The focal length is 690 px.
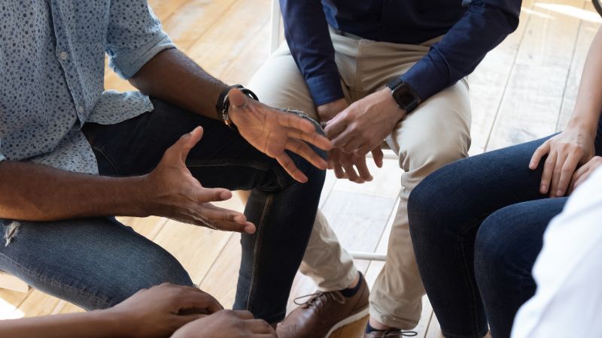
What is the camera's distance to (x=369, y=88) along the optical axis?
61.5 inches

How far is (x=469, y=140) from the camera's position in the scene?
1.42 metres

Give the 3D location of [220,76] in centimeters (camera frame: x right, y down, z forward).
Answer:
(-31, -35, 266)

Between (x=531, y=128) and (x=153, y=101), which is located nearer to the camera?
(x=153, y=101)

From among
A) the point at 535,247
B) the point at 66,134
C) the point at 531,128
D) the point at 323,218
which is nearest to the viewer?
the point at 535,247

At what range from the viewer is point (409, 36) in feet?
5.11

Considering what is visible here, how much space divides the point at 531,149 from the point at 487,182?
0.13 m

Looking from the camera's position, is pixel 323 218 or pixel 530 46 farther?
pixel 530 46

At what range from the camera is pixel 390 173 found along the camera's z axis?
2.20 meters

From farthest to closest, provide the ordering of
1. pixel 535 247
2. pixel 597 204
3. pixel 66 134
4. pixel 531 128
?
pixel 531 128, pixel 66 134, pixel 535 247, pixel 597 204

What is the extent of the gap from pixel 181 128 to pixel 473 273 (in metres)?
0.62

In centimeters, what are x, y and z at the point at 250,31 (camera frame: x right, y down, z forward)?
(-22, -61, 305)

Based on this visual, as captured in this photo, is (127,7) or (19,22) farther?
(127,7)

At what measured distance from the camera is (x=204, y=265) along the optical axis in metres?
1.82

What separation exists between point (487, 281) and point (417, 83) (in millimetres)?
475

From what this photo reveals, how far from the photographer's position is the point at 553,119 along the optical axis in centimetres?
244

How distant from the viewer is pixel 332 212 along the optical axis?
2.01 meters

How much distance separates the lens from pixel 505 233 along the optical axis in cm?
111

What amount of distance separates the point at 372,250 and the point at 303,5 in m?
0.70

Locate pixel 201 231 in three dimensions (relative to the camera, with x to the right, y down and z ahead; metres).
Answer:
(-0.28, 0.18, 1.94)

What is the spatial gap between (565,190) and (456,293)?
0.28 meters

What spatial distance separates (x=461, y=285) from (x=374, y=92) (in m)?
0.46

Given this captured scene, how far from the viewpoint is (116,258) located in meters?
1.12
